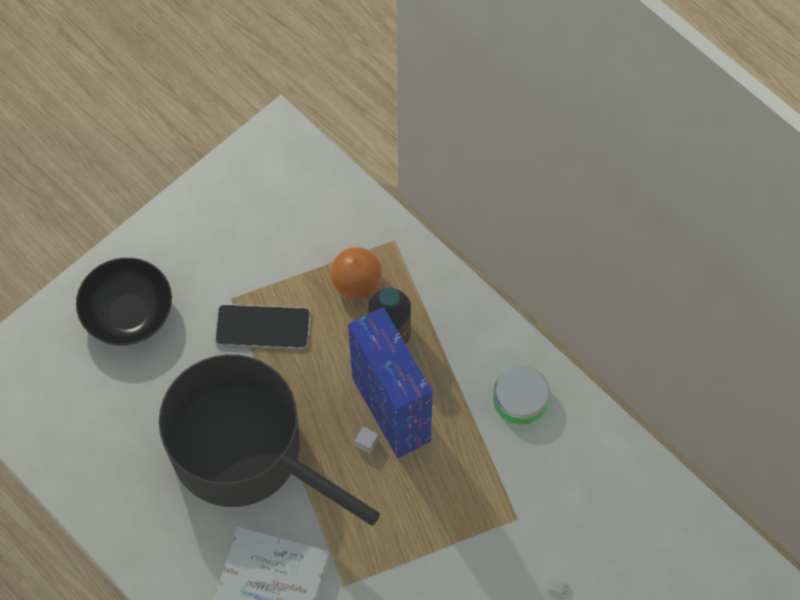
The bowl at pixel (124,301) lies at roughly 9.2 ft from the camera.
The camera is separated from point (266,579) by 8.5 ft.
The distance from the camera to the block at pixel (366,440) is 8.8 ft.
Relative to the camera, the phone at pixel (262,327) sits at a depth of 9.1 ft.
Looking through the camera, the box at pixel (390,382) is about 8.3 ft away.
